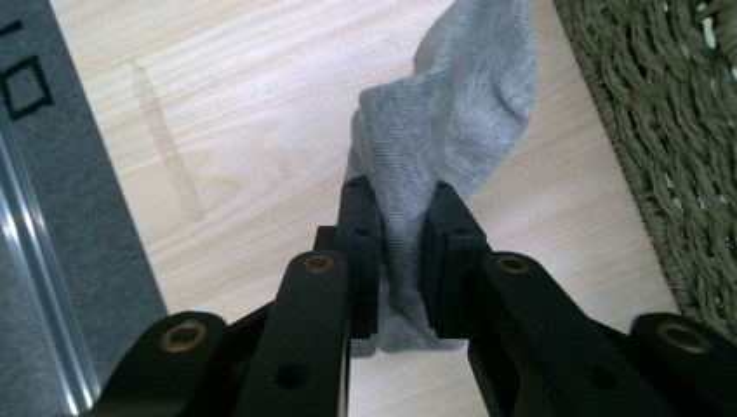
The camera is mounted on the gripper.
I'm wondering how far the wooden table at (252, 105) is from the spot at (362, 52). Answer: about 60 millimetres
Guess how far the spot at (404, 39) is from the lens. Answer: about 185 millimetres
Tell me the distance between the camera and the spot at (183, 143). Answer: about 191 millimetres
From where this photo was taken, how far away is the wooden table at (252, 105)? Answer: about 189 millimetres
